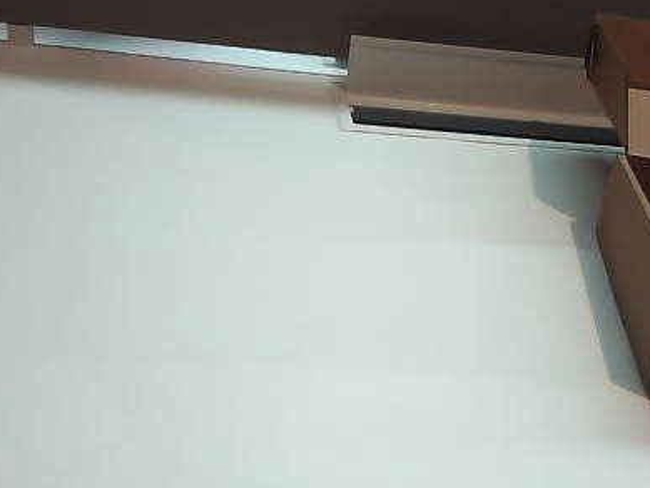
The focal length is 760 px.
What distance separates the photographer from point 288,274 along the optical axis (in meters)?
0.45

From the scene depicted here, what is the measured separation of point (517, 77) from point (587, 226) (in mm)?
247

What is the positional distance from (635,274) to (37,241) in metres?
0.34

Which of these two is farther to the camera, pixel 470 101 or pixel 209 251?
pixel 470 101

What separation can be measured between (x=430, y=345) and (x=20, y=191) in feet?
0.94

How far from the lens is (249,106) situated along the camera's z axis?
0.69 meters

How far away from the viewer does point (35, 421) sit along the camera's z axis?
12.74 inches

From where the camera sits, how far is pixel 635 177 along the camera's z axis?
0.52 meters

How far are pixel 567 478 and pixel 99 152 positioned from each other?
15.68 inches

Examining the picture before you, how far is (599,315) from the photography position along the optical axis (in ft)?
1.46

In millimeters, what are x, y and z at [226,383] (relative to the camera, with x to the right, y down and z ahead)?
(-46, 66, 357)

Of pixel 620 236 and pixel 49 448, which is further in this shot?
pixel 620 236

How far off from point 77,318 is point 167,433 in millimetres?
96

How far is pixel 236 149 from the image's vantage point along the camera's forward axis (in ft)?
1.97

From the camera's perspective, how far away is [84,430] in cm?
32.2

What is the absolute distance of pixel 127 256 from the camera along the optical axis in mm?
445

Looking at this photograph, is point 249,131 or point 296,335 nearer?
point 296,335

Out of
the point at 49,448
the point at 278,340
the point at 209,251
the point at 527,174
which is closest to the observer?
the point at 49,448

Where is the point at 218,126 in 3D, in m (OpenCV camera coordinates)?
(-0.089, -0.099, 0.638)

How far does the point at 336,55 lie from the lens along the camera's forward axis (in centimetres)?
76.9

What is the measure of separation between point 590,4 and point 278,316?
0.52 m

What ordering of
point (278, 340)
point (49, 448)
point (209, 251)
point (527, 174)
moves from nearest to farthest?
point (49, 448)
point (278, 340)
point (209, 251)
point (527, 174)

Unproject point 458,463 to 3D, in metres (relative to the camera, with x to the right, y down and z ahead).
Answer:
(0.058, 0.095, 0.327)
